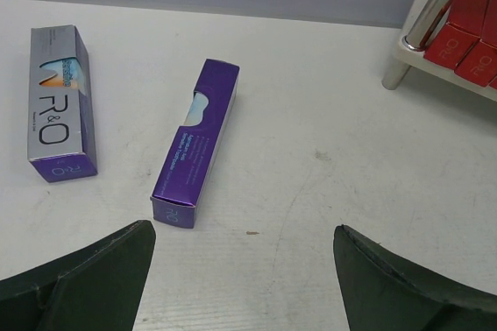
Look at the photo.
Input: Relative to the gripper, how far over to the left or right is the purple carton at pixel (187, 168)? Roughly is fine.
Output: Left by 57 mm.
Input: What's the forward offset of the purple carton at pixel (187, 168) from the fingertips along the tool axis? Roughly is fine.
Output: About 131 mm.
